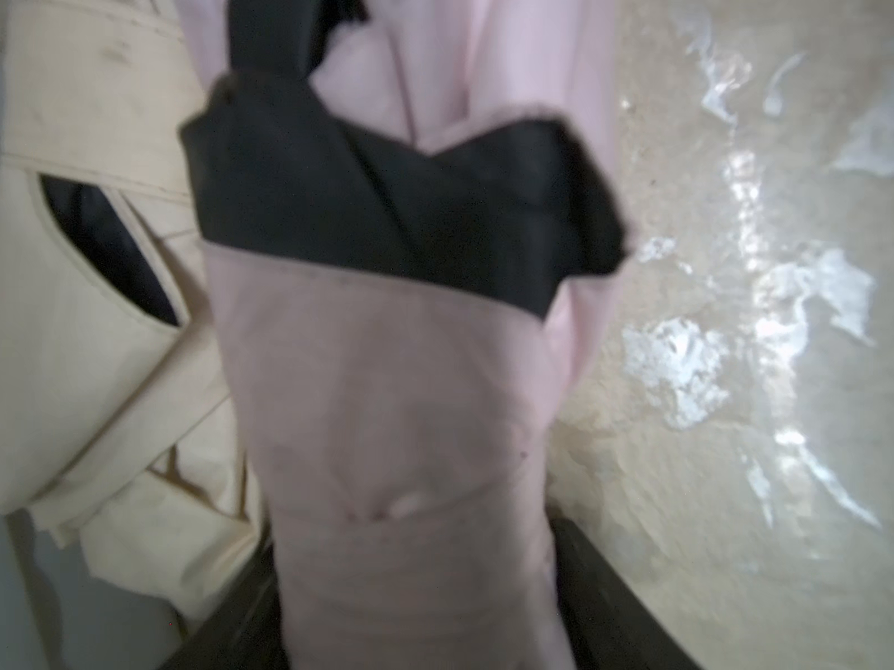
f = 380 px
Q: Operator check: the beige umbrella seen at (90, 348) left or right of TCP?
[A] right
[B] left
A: [B]
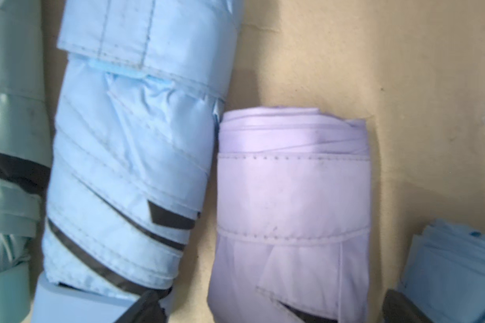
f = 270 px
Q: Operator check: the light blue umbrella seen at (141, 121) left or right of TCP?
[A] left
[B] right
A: [A]
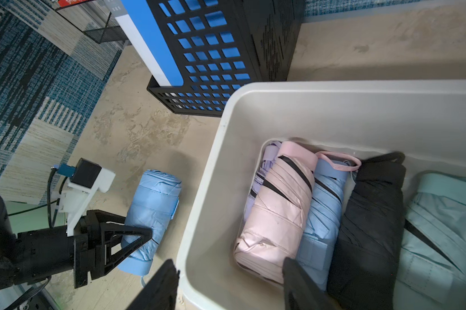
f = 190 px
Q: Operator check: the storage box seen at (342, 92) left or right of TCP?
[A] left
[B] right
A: [B]
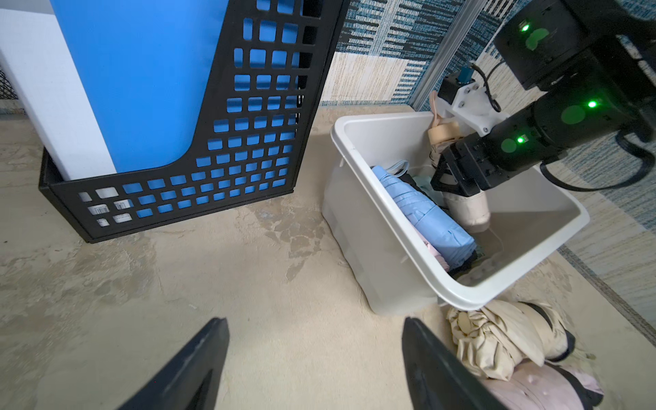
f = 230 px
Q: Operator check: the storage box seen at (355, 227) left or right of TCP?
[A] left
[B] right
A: [B]
